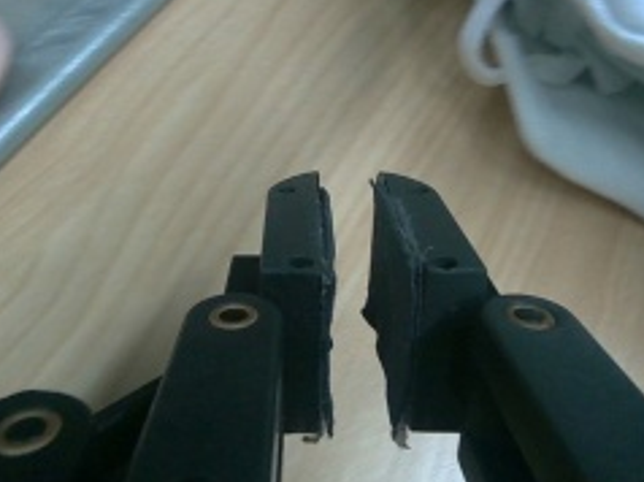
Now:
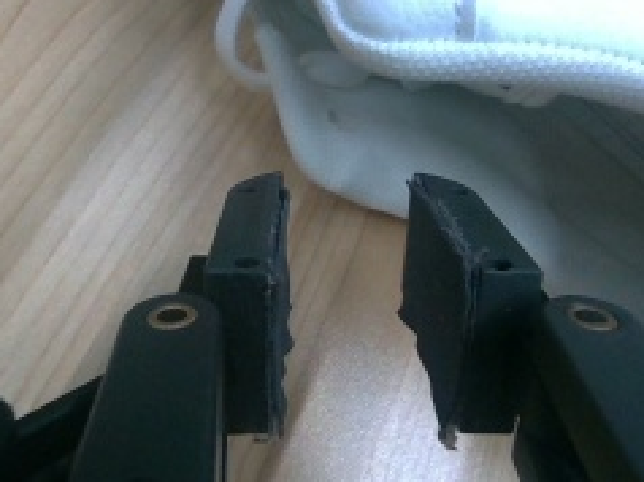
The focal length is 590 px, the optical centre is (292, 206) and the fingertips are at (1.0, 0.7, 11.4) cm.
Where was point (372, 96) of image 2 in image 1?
[576, 94]
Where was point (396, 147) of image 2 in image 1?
[598, 136]
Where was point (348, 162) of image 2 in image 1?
[565, 144]
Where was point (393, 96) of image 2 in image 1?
[590, 96]
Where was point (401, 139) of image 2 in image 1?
[601, 131]
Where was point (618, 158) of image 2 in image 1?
out of view
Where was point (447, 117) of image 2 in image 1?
[636, 117]
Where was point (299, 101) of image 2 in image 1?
[530, 91]
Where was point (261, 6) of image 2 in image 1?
[501, 17]
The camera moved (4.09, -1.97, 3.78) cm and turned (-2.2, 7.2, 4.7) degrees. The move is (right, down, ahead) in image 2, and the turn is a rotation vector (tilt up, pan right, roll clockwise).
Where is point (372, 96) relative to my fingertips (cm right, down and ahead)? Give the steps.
In image 1: (576, 94)
Lens distortion: small
Without the rotation = (576, 94) rotated by (2.2, -7.2, -4.7) degrees = (481, 57)
Shift in x = 481 - 372 = 109 px
Pixels from centre = 481 - 292 = 189 px
Depth = (focal length * move right - pixels from centre * move ahead) / shift = (590 * 4.09 - 189 * 3.78) / 109 = (2413.1 - 714.42) / 109 = 1698.68 / 109 = 15.6 cm
Right of the camera = (x - centre x) * depth / focal length = (372 - 292) * 15.6 / 590 = 2.1 cm
Down from the camera = (y - centre y) * depth / focal length = (96 - 206) * 15.6 / 590 = -2.9 cm
From the fingertips = (right, down, depth) - fingertips = (2.1, -2.9, 15.6) - (1.0, 0.7, 11.4) = (1.1, -3.6, 4.2) cm
Between the fingers? no
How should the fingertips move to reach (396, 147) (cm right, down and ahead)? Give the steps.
In image 1: (598, 136)
Lens distortion: small
Without the rotation = (598, 136) rotated by (2.2, -7.2, -4.7) degrees = (504, 97)
Shift in x = 504 - 396 = 108 px
Pixels from centre = 504 - 292 = 212 px
Depth = (focal length * move right - pixels from centre * move ahead) / shift = (590 * 4.09 - 212 * 3.78) / 108 = (2413.1 - 801.36) / 108 = 1611.74 / 108 = 14.9 cm
Right of the camera = (x - centre x) * depth / focal length = (396 - 292) * 14.9 / 590 = 2.6 cm
Down from the camera = (y - centre y) * depth / focal length = (147 - 206) * 14.9 / 590 = -1.5 cm
From the fingertips = (right, down, depth) - fingertips = (2.6, -1.5, 14.9) - (1.0, 0.7, 11.4) = (1.6, -2.2, 3.5) cm
Between the fingers? no
